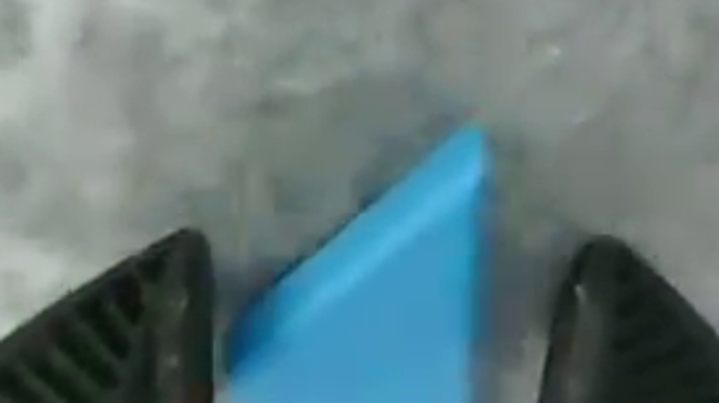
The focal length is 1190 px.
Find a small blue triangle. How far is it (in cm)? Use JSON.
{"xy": [354, 351], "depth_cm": 11.7}
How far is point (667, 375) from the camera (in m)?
0.10
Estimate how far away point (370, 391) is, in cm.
11.9
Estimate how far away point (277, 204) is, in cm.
11.7
